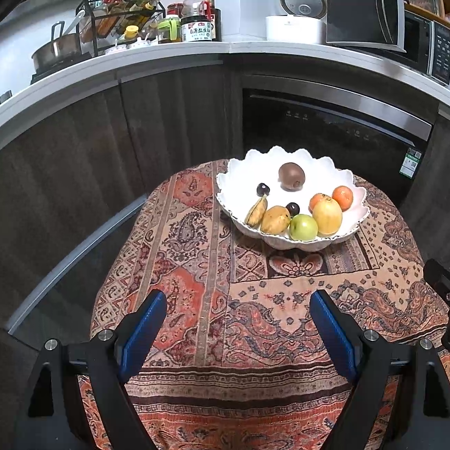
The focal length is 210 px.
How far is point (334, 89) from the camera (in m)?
0.43
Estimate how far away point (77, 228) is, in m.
0.40
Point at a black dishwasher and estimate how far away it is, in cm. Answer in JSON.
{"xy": [327, 138], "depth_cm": 54.7}
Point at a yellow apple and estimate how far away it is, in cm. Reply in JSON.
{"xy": [327, 215], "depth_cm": 32.2}
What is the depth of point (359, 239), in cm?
36.0
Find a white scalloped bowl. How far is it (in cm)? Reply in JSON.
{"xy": [241, 173], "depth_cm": 43.2}
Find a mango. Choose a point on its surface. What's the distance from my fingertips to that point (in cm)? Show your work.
Where the fingertips would meet: pixel (237, 290), depth ≈ 13.1 cm
Mango: pixel (275, 219), depth ≈ 32.7 cm
Forward = object depth − fingertip depth = 32.7 − 13.1 = 19.6 cm
Right of the fingertips ≈ 5.9 cm
Down from the fingertips ≈ -5.8 cm
Distance = √(forward² + right² + down²) = √(19.6² + 5.9² + (-5.8)²) = 21.3 cm
